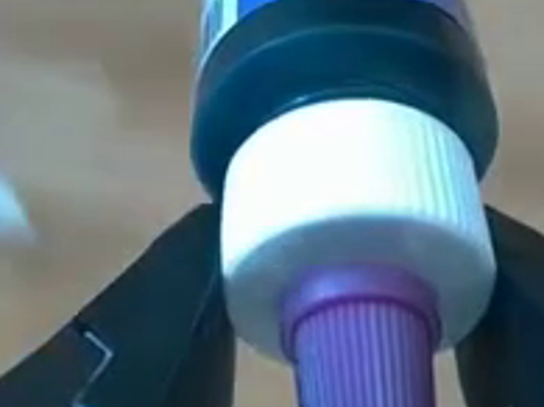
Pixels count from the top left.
Say which is more distant from the camera: the surface at (40, 93) or the surface at (472, 118).
surface at (40, 93)
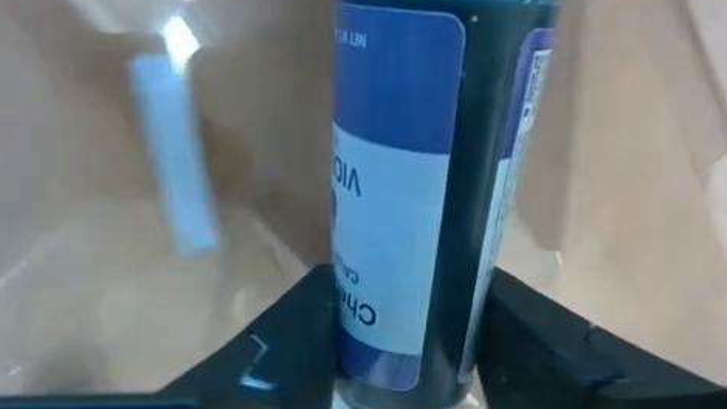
Say which is more distant from the camera: the surface at (318, 276) or the surface at (642, 327).
surface at (642, 327)
